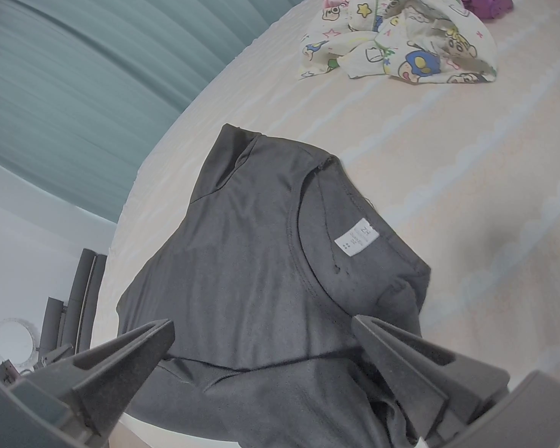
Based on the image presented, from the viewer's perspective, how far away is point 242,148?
11.41 inches

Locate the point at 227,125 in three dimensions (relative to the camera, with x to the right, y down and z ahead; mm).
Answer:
(-76, -150, 272)

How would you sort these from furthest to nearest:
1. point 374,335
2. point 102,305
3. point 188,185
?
point 102,305 → point 188,185 → point 374,335

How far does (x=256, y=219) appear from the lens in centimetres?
22.8

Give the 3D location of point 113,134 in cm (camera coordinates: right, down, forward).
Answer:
(-140.2, -78.0, 124.2)

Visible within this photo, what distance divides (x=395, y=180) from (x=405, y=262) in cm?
7.1

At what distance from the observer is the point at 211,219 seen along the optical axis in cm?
28.6

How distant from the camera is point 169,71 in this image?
3.368 ft

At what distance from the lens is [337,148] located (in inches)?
8.16

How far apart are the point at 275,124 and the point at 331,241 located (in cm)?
22.6

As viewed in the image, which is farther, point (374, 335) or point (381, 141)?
point (381, 141)

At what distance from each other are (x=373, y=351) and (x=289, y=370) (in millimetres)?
93

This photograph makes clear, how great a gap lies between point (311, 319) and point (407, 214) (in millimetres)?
111

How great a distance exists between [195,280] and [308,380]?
0.642 feet

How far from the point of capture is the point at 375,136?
0.604 ft

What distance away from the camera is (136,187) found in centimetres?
96.6

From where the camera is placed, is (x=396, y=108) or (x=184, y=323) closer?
(x=396, y=108)

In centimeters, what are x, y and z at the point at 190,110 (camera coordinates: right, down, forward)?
(-47.5, -62.0, 90.7)

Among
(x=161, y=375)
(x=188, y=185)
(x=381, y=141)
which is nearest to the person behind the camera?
(x=381, y=141)

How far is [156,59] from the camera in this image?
3.067 ft

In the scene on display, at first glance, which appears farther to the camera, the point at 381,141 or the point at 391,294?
the point at 381,141

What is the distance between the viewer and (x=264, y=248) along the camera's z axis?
20.4 cm

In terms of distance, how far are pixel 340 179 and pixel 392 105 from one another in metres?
0.11
